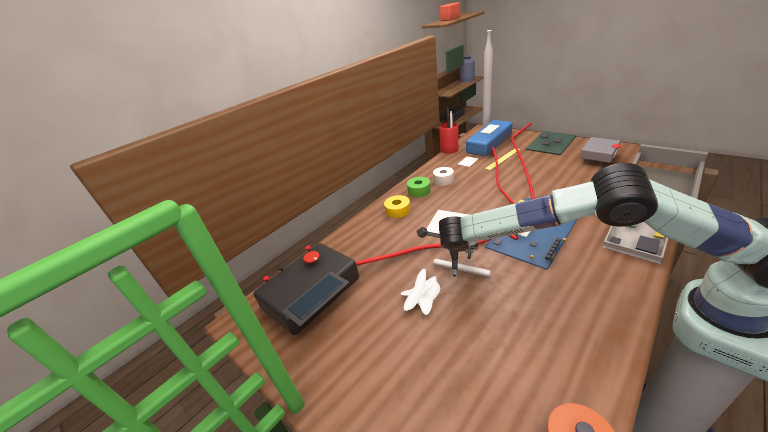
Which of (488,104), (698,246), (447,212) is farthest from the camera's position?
(488,104)

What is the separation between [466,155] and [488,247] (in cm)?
79.0

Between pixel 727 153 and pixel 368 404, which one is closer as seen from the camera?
pixel 368 404

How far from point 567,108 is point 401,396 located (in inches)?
138.67

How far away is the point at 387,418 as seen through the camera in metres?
0.791

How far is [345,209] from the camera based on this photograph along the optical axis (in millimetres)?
2969

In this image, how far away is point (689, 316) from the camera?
2.751 ft

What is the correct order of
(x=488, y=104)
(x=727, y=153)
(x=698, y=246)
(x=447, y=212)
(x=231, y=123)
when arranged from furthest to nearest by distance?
1. (x=727, y=153)
2. (x=488, y=104)
3. (x=447, y=212)
4. (x=231, y=123)
5. (x=698, y=246)

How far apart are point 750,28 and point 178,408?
436.7cm

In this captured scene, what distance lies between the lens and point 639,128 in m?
3.100

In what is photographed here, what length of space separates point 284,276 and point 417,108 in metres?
1.384

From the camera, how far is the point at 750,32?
238.2cm

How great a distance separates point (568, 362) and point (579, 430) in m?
0.233

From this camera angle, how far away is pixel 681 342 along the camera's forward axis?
2.840 feet

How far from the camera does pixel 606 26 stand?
287.6 centimetres

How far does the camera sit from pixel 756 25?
2.349 meters

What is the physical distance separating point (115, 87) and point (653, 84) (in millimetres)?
3857

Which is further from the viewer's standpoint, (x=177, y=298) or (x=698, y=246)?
(x=698, y=246)

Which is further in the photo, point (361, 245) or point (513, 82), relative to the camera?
point (513, 82)

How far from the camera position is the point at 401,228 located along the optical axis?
1392mm

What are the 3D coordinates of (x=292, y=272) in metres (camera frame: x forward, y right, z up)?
(1.130, -0.311, -0.192)

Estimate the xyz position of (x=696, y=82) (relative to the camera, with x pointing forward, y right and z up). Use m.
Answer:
(2.694, 2.530, 1.081)

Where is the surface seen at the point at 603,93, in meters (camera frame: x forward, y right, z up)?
(3.140, 2.071, 1.156)
